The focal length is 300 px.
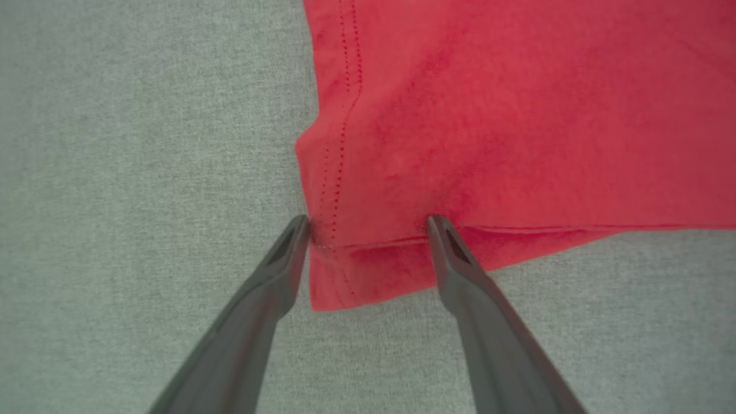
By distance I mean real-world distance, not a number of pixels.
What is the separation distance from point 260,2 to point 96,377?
0.179m

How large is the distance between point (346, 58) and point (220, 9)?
0.062 m

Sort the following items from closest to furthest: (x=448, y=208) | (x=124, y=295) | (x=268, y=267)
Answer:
1. (x=268, y=267)
2. (x=448, y=208)
3. (x=124, y=295)

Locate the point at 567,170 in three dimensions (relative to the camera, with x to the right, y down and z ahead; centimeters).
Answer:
(6.7, -1.2, 10.0)

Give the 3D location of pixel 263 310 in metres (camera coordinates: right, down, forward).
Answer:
(-0.024, 0.024, 0.071)

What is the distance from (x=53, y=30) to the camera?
0.137 m

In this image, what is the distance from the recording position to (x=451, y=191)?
0.103 metres

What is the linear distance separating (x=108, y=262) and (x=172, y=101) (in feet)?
0.246

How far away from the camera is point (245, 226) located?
0.119 metres

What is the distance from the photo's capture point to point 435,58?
0.100 m

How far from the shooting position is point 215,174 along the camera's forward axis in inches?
4.69

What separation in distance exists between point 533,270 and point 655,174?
0.051 meters

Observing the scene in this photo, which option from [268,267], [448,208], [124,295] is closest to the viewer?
[268,267]

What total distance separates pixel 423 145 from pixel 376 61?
0.116 feet

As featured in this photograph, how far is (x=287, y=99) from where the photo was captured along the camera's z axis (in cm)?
11.5

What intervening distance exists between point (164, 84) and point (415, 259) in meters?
0.125

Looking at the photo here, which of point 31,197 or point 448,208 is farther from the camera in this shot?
point 31,197

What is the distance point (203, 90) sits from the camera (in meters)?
0.119

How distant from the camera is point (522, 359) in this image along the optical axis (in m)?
0.058

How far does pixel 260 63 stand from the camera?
0.116 meters

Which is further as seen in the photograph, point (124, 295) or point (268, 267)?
point (124, 295)

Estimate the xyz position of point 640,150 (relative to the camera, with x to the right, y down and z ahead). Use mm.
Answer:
(91, -19, 97)

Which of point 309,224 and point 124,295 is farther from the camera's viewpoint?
point 124,295
